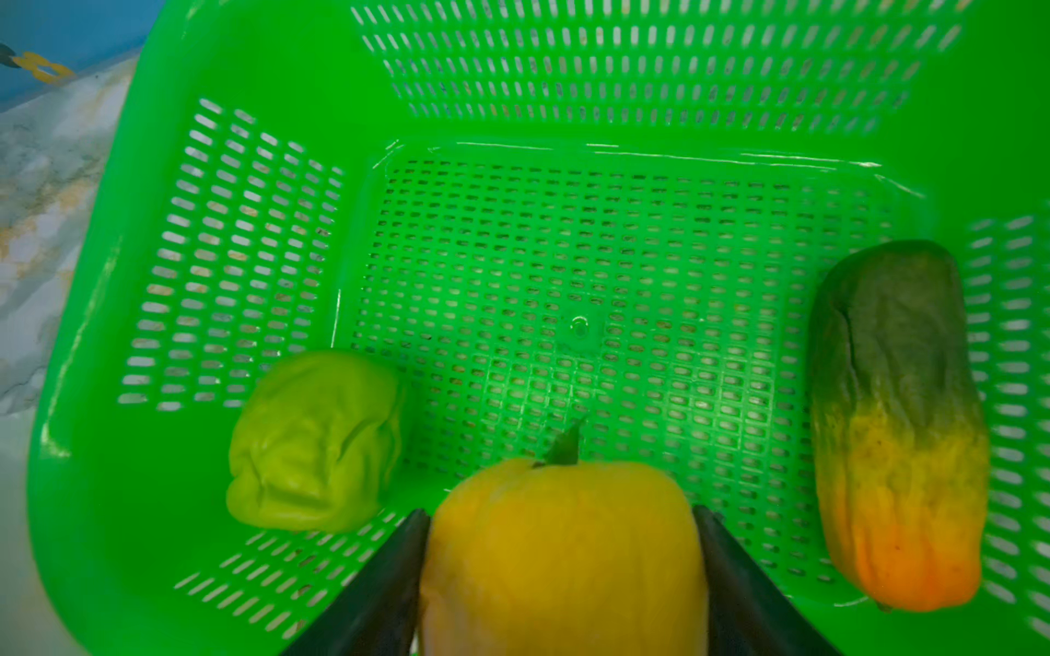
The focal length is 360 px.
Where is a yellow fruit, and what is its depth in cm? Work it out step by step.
Location: (561, 556)
Opposite edges: (426, 558), (703, 558)
Apparent size = 703 - 426 = 277 px
Actual size ≈ 5.7 cm
Distance = focal length · actual size / apparent size = 360 · 5.7 / 277 = 7.4 cm
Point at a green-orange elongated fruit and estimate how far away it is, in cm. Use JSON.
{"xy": [898, 433], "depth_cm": 12.2}
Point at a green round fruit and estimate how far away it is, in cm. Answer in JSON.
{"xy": [315, 444], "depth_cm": 13.9}
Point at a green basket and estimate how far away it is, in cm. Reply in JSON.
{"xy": [170, 512], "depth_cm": 15.8}
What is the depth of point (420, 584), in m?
0.079
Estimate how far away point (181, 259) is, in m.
0.162
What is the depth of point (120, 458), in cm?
15.0
